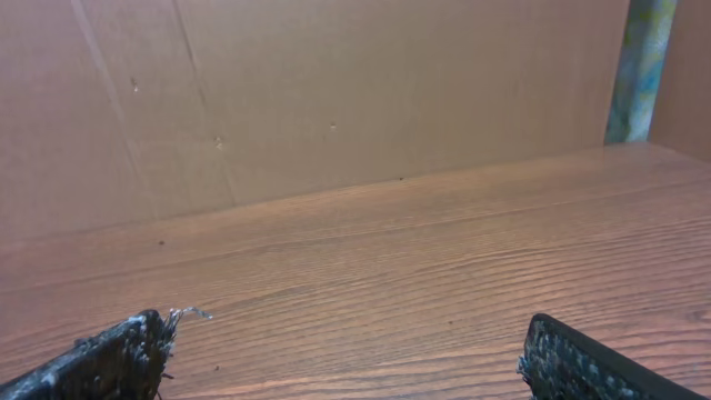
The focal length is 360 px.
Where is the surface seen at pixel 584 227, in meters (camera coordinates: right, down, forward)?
(0.281, 0.035, 0.431)

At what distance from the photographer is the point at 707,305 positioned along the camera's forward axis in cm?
30.5

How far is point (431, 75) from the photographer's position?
1.884 feet

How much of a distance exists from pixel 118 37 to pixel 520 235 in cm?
62.7

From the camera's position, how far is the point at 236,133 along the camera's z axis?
0.596 metres

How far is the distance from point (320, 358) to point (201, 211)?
426 mm

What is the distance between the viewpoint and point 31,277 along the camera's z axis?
523 mm

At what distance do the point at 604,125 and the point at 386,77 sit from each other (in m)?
0.396

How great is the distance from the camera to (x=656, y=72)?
1.924ft

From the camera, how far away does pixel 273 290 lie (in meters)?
0.413

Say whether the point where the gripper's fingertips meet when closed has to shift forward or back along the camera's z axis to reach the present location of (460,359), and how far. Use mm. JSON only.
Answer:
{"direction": "forward", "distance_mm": 200}

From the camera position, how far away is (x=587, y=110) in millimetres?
611

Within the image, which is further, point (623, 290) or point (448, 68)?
point (448, 68)

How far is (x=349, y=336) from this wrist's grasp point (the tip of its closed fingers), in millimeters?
257

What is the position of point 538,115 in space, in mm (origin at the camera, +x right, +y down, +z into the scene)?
(317, -142, 610)

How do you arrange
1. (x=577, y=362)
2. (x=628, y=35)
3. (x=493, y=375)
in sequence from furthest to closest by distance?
1. (x=628, y=35)
2. (x=493, y=375)
3. (x=577, y=362)

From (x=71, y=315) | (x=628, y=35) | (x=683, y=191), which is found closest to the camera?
(x=71, y=315)

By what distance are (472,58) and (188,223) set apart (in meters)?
0.539

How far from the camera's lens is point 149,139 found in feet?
1.941

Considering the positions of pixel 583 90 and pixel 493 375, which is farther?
pixel 583 90

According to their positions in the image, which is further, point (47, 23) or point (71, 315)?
point (47, 23)

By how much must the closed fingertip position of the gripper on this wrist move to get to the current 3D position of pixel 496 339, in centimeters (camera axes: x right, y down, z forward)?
(12.3, 8.6, 21.1)

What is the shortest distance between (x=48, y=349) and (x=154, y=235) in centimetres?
23.4

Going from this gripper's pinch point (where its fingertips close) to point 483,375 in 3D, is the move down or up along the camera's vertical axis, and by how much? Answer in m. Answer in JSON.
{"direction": "down", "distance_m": 0.103}

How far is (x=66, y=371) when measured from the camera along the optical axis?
63mm

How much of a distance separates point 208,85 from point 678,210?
66.3 cm

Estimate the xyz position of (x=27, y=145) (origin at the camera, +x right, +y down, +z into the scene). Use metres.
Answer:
(-0.532, -0.087, 0.584)
